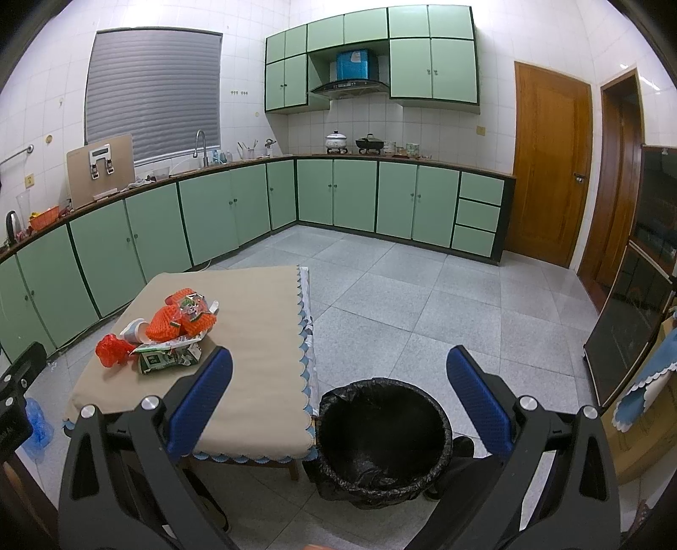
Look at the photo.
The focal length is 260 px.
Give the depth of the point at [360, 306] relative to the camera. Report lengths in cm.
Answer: It's roughly 149.6 cm from the lens.
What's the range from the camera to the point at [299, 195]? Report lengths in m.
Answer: The point at [299, 195] sits about 2.694 m away.
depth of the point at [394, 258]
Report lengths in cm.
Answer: 205.9 cm, roughly.
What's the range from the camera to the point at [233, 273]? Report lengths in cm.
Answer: About 77.6 cm from the camera.
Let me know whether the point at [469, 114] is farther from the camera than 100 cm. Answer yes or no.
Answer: Yes.
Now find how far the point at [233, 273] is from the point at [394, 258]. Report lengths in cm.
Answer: Roughly 150.4 cm.
